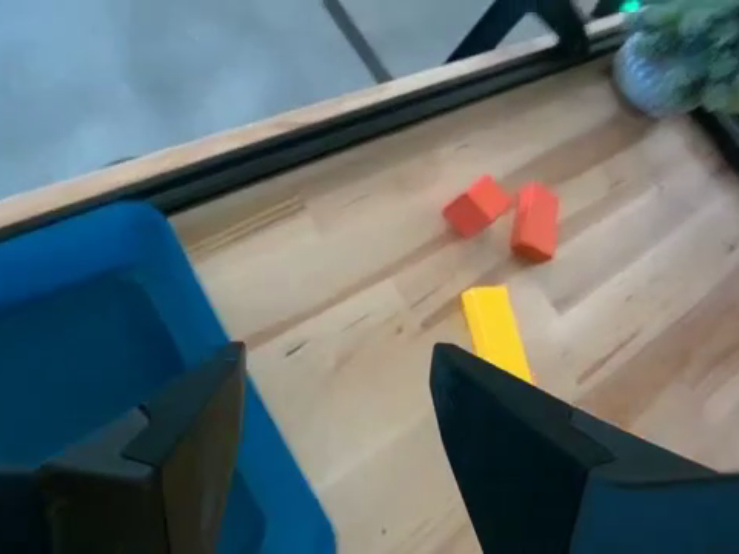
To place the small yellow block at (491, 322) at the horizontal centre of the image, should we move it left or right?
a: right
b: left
b

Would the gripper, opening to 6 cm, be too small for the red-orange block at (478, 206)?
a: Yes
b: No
b

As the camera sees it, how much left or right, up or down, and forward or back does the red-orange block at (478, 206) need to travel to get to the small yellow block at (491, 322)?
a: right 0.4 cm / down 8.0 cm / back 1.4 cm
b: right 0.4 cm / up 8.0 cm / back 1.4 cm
a

